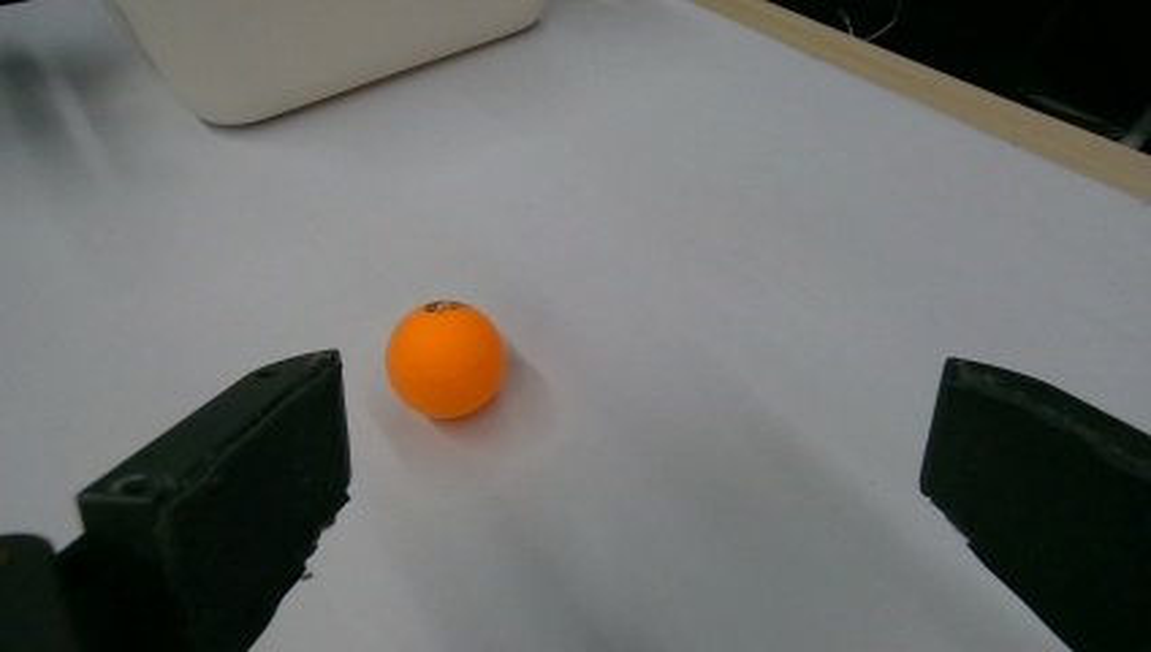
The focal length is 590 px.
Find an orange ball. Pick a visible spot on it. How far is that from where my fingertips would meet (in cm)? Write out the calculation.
Where the fingertips would meet: pixel (621, 360), depth ≈ 11.2 cm
Orange ball: pixel (446, 346), depth ≈ 18.7 cm
Ahead = object depth - fingertip depth = 18.7 - 11.2 = 7.5 cm
Right of the fingertips ≈ -4.9 cm
Down from the fingertips ≈ 0.0 cm
Distance = sqrt(ahead^2 + right^2 + down^2) = sqrt(7.5^2 + (-4.9)^2 + 0.0^2) = 9.0 cm
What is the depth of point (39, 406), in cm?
21.2
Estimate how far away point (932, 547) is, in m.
0.185
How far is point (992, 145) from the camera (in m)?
0.329
